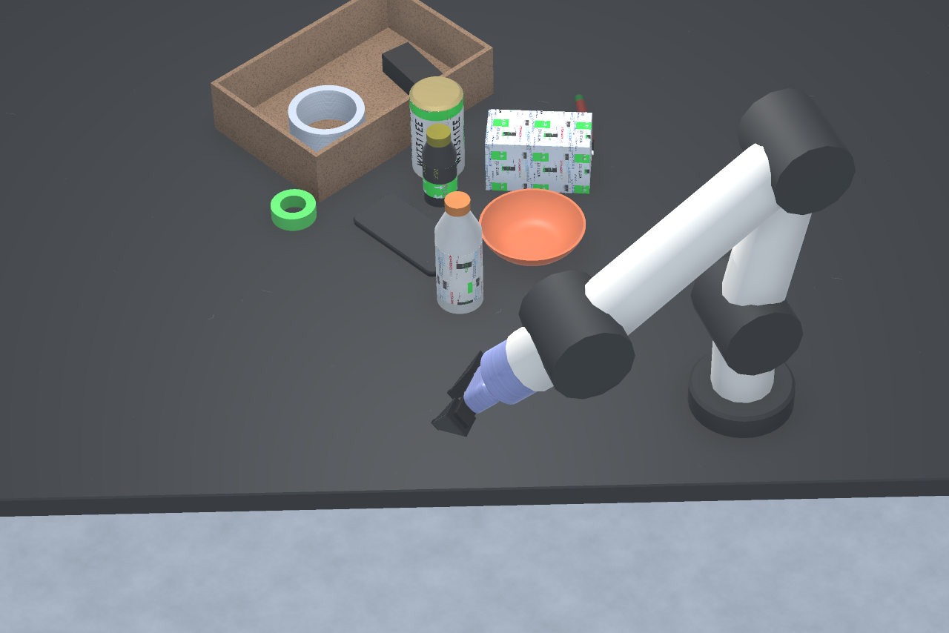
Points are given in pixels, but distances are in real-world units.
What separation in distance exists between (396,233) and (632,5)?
54.6 centimetres

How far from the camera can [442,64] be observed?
379.9 cm

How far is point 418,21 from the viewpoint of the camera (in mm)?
3794

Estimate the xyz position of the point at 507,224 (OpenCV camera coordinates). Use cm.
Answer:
(4.0, -11.3, 356.5)

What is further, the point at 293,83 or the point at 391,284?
the point at 293,83

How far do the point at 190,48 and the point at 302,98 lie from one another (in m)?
0.235

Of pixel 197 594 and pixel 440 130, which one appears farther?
pixel 197 594

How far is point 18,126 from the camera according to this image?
372.8 centimetres

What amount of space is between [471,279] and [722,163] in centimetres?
41.2

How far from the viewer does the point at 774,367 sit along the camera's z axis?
3.254m

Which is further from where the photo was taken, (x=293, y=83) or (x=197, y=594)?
(x=197, y=594)

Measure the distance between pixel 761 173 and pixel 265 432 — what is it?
0.665 meters

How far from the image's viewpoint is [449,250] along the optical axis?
3398 mm

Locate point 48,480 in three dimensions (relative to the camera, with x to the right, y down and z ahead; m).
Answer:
(-0.479, 0.185, 3.284)

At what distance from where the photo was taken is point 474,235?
3395 millimetres

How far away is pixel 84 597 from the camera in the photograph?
4025 mm

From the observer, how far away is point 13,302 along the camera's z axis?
11.461 feet
